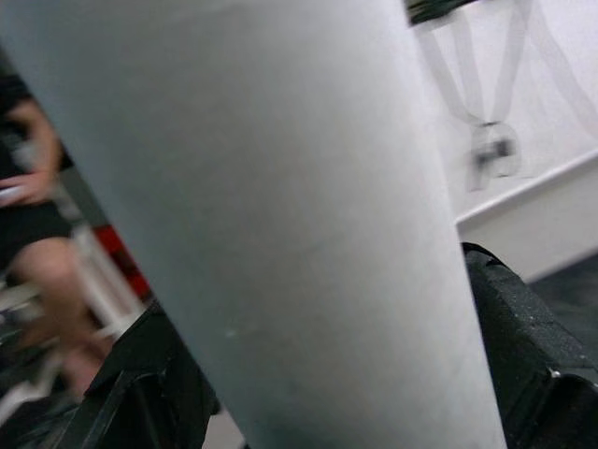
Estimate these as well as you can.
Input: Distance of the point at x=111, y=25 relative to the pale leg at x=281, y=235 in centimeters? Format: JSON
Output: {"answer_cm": 3.0}
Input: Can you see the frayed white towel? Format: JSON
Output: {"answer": false}
